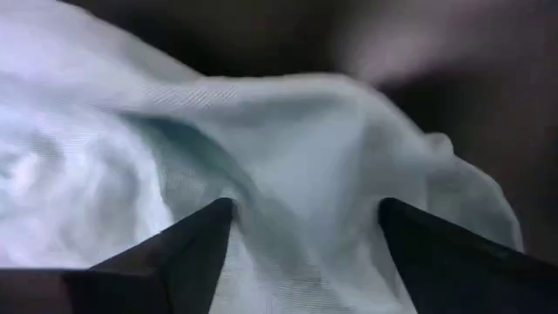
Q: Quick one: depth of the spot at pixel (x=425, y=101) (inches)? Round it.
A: 4 inches.
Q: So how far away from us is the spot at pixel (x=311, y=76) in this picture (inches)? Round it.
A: 4 inches.
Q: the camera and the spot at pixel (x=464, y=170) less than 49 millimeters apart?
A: No.
